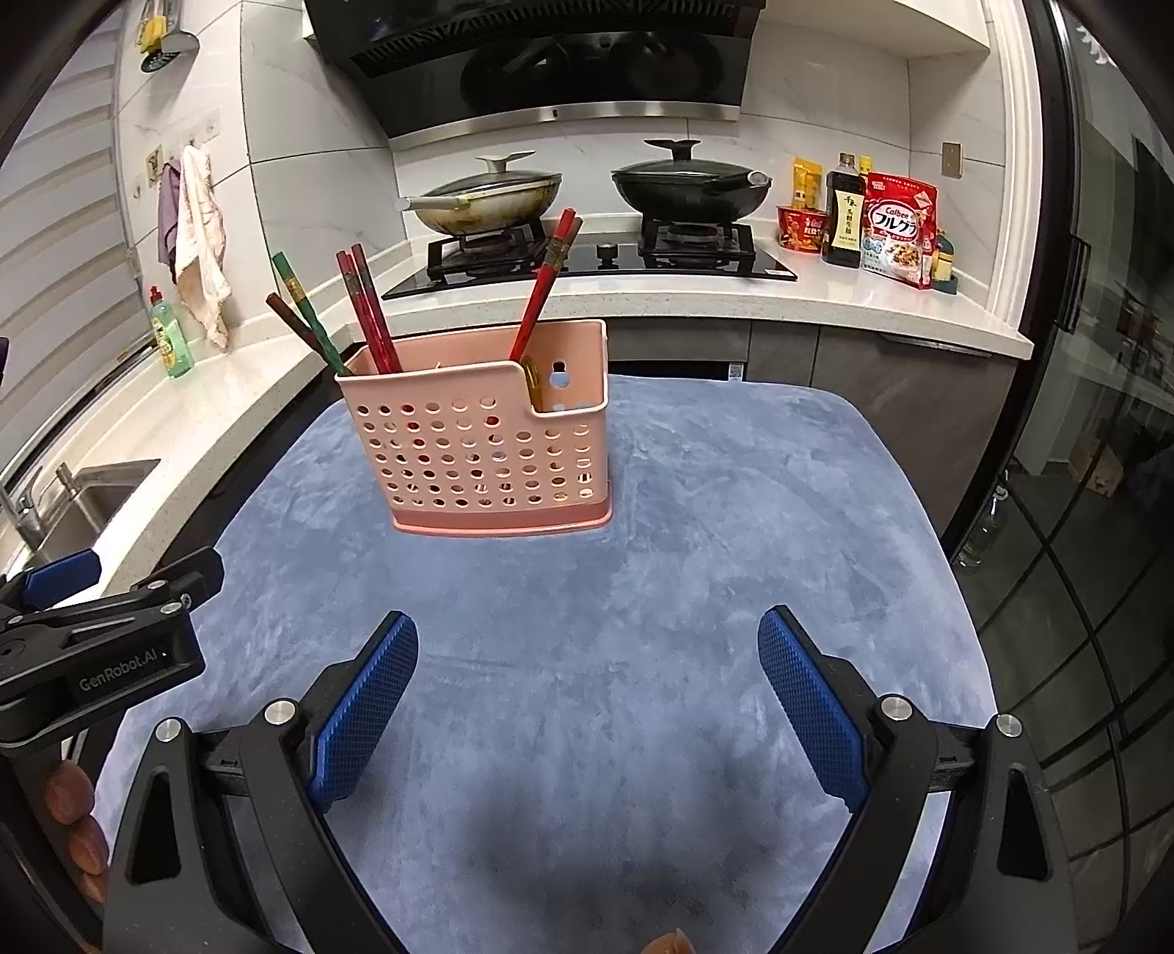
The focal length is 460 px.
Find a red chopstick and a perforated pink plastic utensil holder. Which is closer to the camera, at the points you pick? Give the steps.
Red chopstick: pixel (569, 223), depth ≈ 24.4 cm
Perforated pink plastic utensil holder: pixel (462, 455), depth ≈ 30.6 cm
Depths: 24.4 < 30.6
Closer to the camera: red chopstick
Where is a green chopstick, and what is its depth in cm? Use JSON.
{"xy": [279, 260], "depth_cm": 21.2}
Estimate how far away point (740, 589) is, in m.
0.302
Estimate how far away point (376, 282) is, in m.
0.884
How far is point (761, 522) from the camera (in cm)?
34.8
